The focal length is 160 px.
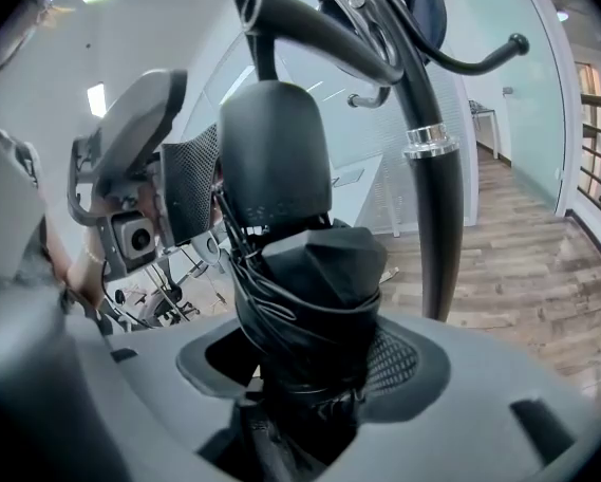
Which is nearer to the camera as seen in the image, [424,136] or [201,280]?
[424,136]

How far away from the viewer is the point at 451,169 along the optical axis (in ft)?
0.298

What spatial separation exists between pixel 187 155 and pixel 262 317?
0.460ft

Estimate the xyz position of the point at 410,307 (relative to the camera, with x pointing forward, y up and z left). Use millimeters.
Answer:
(879, -449, -713)

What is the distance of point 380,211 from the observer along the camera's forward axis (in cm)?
136.6

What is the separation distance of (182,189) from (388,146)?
4.361ft

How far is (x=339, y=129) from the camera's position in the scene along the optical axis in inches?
42.44

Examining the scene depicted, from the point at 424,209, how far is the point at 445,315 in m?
0.212

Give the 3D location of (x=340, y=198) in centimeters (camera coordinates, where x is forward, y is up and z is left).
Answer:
(71.2, 20.0, -18.8)

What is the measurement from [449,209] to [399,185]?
129.2cm

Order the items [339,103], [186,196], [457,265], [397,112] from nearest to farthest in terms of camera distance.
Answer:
[186,196]
[457,265]
[397,112]
[339,103]

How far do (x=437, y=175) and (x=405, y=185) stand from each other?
130.2 centimetres

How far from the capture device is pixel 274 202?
2.81 inches

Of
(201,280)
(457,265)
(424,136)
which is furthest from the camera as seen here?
(201,280)

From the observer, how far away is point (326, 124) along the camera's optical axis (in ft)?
3.592

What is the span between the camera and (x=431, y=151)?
9.2cm

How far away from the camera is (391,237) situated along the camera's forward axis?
141.8 centimetres

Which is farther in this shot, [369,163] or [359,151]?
[359,151]

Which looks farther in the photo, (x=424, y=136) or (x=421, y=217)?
(x=421, y=217)

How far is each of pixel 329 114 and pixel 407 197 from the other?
0.946 m

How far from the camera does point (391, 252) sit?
129.6 cm

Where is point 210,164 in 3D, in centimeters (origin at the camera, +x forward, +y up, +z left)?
(11.3, 6.1, 7.4)

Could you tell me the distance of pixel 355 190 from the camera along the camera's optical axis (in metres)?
0.700
